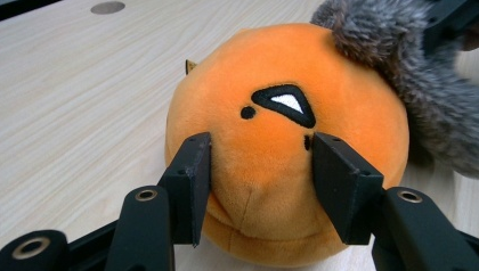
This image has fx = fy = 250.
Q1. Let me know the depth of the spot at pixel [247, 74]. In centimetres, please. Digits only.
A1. 11.0

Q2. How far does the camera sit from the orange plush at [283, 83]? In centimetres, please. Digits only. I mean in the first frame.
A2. 10.2

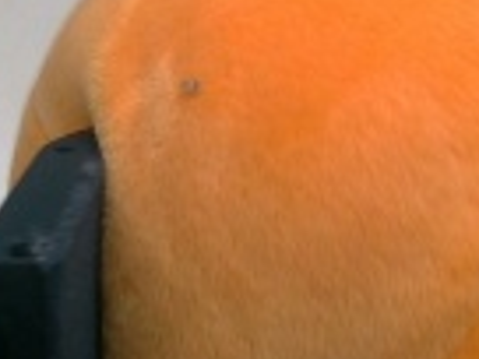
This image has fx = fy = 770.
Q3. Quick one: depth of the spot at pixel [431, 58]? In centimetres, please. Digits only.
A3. 8.3

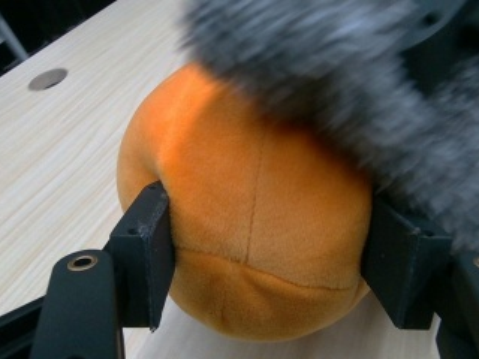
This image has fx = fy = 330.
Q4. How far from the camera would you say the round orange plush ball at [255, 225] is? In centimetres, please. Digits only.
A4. 8.1

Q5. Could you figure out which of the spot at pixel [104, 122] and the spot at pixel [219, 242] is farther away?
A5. spot at pixel [104, 122]

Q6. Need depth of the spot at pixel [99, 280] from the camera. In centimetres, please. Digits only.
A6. 6.0

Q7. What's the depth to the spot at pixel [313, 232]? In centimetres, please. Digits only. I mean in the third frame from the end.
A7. 9.5

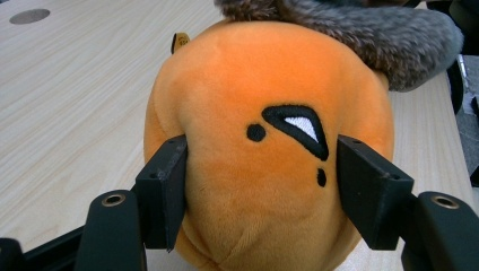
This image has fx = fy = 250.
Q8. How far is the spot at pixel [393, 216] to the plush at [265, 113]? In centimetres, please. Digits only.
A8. 4.5

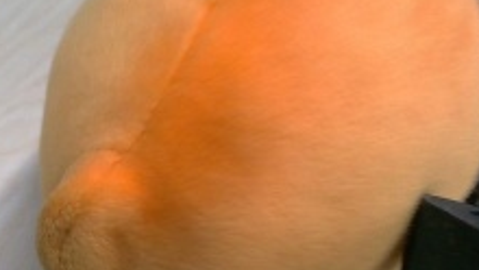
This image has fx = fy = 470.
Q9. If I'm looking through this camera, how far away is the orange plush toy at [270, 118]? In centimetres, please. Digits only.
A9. 7.9

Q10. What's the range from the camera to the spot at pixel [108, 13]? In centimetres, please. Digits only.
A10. 9.2

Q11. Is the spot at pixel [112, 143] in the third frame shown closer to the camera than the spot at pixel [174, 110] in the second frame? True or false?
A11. False

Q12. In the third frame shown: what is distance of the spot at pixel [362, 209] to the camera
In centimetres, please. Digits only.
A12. 8.1

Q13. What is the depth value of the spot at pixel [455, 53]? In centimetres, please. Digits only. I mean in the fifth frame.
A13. 11.5

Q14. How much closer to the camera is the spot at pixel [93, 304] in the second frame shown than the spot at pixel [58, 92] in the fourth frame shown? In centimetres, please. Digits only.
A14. 15.1

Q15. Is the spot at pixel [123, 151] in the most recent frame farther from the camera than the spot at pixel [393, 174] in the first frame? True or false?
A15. False

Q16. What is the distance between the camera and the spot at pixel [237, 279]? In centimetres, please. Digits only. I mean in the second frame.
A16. 8.0

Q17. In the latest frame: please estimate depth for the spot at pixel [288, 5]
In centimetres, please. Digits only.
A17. 8.4

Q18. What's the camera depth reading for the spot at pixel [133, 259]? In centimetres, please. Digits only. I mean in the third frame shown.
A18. 7.0

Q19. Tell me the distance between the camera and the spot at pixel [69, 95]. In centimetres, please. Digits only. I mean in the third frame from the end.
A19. 36.7

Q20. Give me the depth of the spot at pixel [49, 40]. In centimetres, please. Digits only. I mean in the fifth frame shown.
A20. 25.8

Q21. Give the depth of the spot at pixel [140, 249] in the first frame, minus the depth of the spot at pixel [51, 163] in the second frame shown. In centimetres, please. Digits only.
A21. -3.9

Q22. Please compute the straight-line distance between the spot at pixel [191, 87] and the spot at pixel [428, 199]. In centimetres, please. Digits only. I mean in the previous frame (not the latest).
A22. 7.5

